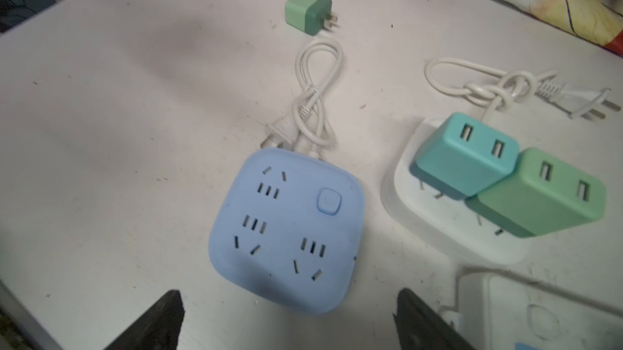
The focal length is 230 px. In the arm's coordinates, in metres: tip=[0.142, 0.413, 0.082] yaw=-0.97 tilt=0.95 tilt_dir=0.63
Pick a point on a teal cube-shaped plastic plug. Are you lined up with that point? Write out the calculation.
Teal cube-shaped plastic plug: at (467, 155)
Where the gripper would land, going straight down: (290, 298)
Gap right in the image ≈ 0.103 m
Gap up in the image ≈ 0.067 m
Image right, in the arm's axes = (cos(yaw), sin(yaw)) = (cos(-0.97), sin(-0.97)) = (0.565, -0.825)
Image up, in the arm's axes = (-sin(yaw), cos(yaw)) = (0.825, 0.565)
Move = gap right × image right + gap up × image up = 0.103 × (0.565, -0.825) + 0.067 × (0.825, 0.565) = (0.113, -0.047) m
Goal = tip + move = (0.142, 0.413) + (0.113, -0.047) = (0.255, 0.366) m
Distance to move = √(0.113² + (-0.047)²) = 0.122 m
Lined up (within 0.02 m)? 0.122 ≥ 0.02, so no
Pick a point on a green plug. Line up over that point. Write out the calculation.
Green plug: at (308, 7)
Where the gripper would land, going straight down: (290, 298)
Gap right in the image ≈ 0.023 m
Gap up in the image ≈ 0.288 m
Image right, in the arm's axes = (cos(yaw), sin(yaw)) = (cos(-0.97), sin(-0.97)) = (0.565, -0.825)
Image up, in the arm's axes = (-sin(yaw), cos(yaw)) = (0.825, 0.565)
Move = gap right × image right + gap up × image up = 0.023 × (0.565, -0.825) + 0.288 × (0.825, 0.565) = (0.251, 0.144) m
Goal = tip + move = (0.142, 0.413) + (0.251, 0.144) = (0.393, 0.557) m
Distance to move = √(0.251² + 0.144²) = 0.289 m
Lined up to begin with (within 0.02 m)? 0.289 ≥ 0.02, so no
